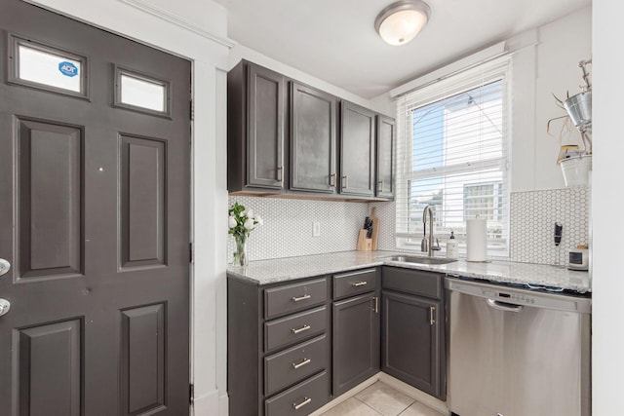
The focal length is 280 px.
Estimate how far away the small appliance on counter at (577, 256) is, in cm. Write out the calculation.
Opposite edges: (578, 245), (578, 270)
Real size ~ 15.7 cm
Size in the image = 270 - 245 = 25 px
Distance = focal length * real size / size in the image = 280 * 15.7 / 25 = 175.8 cm
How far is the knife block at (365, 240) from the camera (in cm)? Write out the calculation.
Opposite edges: (364, 228), (364, 251)
Real size ~ 24.3 cm
Size in the image = 251 - 228 = 23 px
Distance = focal length * real size / size in the image = 280 * 24.3 / 23 = 295.8 cm
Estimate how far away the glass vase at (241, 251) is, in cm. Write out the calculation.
Opposite edges: (240, 235), (240, 266)
Real size ~ 21.1 cm
Size in the image = 266 - 235 = 31 px
Distance = focal length * real size / size in the image = 280 * 21.1 / 31 = 190.6 cm
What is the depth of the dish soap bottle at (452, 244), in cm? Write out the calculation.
Opposite edges: (452, 231), (452, 258)
Real size ~ 23.0 cm
Size in the image = 258 - 231 = 27 px
Distance = focal length * real size / size in the image = 280 * 23.0 / 27 = 238.5 cm
